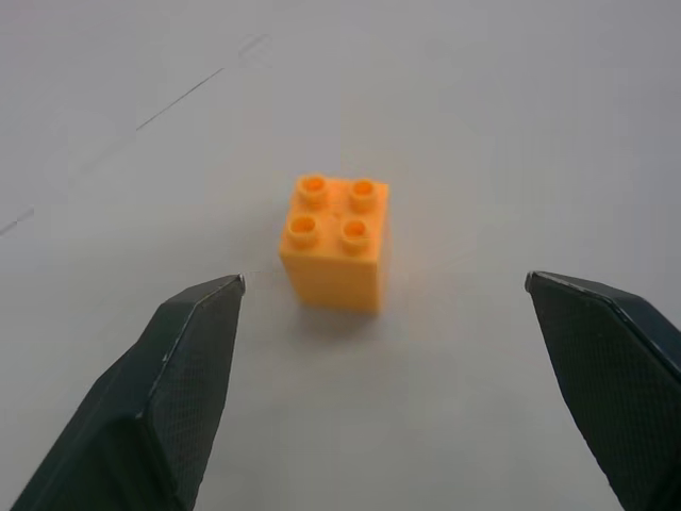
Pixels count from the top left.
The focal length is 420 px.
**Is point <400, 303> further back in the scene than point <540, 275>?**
Yes.

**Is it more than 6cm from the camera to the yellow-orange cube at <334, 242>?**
Yes.

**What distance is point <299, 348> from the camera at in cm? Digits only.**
13.7

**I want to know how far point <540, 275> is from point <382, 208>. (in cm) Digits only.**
4.8

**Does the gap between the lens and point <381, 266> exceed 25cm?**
No.

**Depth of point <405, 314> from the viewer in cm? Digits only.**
14.1

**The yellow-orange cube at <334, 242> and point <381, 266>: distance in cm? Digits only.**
1.8

